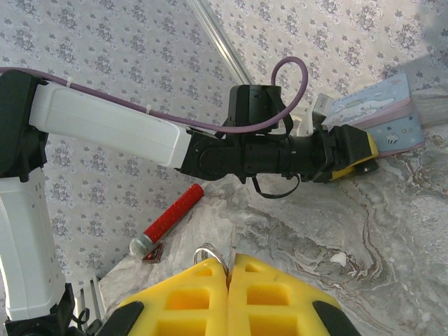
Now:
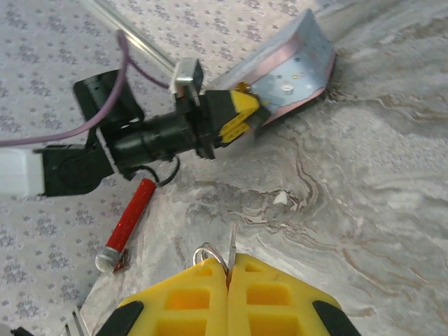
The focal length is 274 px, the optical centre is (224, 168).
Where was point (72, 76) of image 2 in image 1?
[165, 73]
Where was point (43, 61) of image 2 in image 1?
[147, 52]
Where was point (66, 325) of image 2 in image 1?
[82, 289]
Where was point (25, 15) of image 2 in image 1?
[147, 12]
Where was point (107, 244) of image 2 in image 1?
[145, 232]
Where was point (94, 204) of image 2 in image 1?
[142, 190]
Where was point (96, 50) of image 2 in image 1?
[192, 56]
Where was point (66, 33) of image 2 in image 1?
[174, 35]
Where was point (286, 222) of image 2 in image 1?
[341, 285]
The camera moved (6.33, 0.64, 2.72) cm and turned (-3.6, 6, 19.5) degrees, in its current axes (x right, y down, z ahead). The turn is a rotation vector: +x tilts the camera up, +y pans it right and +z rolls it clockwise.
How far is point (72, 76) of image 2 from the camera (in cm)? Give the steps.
Same point in image 1: (165, 73)
Lens distortion: small
With the camera's turn undone = (165, 73) rotated by (3.6, -6, -19.5) degrees = (100, 82)
Shift in x = 100 - 72 = 28 px
Pixels from centre = 100 - 224 = -124 px
Depth = (focal length * move right - pixels from centre * move ahead) / shift = (274 * 6.33 - (-124) * 2.72) / 28 = (1734.42 - (-337.28)) / 28 = 2071.7 / 28 = 74.0 cm
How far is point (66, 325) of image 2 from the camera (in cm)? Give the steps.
Same point in image 1: (82, 289)
Lens distortion: small
With the camera's turn undone = (82, 289) rotated by (3.6, -6, -19.5) degrees = (97, 321)
Shift in x = 97 - 66 = 31 px
Pixels from centre = 97 - 224 = -127 px
Depth = (focal length * move right - pixels from centre * move ahead) / shift = (274 * 6.33 - (-127) * 2.72) / 31 = (1734.42 - (-345.44)) / 31 = 2079.86 / 31 = 67.1 cm
